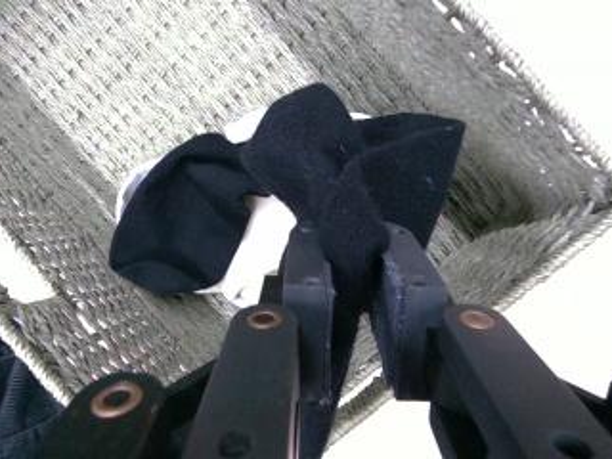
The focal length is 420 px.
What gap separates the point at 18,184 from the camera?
0.30 meters

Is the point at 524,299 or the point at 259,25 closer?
the point at 524,299

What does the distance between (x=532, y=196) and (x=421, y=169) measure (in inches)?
6.04

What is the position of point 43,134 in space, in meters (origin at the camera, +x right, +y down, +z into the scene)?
(-0.198, -0.071, 0.313)

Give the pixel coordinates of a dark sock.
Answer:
(327, 180)

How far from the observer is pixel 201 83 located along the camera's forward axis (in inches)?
11.77

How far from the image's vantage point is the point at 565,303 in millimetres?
288

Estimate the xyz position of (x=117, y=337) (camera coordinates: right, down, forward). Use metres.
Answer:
(-0.120, 0.069, 0.265)

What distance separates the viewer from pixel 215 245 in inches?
10.97

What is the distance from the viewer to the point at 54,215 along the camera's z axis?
1.001ft

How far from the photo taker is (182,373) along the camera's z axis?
0.959 ft

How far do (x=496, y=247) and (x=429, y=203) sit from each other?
127mm

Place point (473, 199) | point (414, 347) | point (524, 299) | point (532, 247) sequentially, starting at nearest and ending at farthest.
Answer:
point (414, 347)
point (524, 299)
point (532, 247)
point (473, 199)

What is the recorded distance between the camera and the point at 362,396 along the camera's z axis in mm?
195

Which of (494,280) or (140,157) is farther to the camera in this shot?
(140,157)

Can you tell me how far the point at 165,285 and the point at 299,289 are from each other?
8.36 inches

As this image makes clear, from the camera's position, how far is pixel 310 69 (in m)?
0.29

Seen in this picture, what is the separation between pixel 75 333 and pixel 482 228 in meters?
0.26
